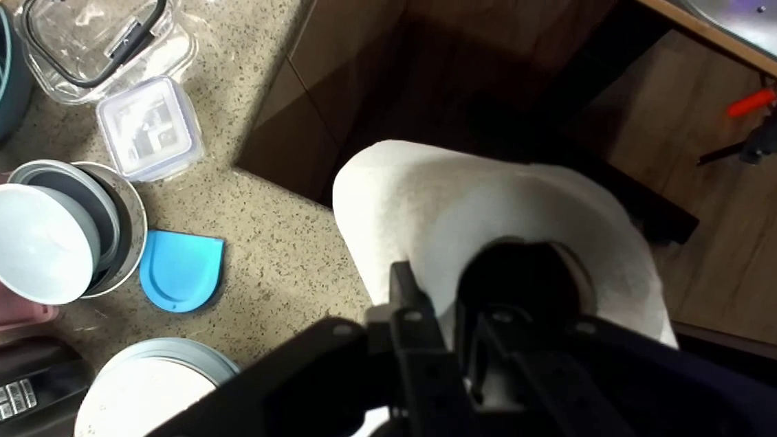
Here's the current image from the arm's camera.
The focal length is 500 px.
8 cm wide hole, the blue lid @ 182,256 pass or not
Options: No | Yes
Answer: No
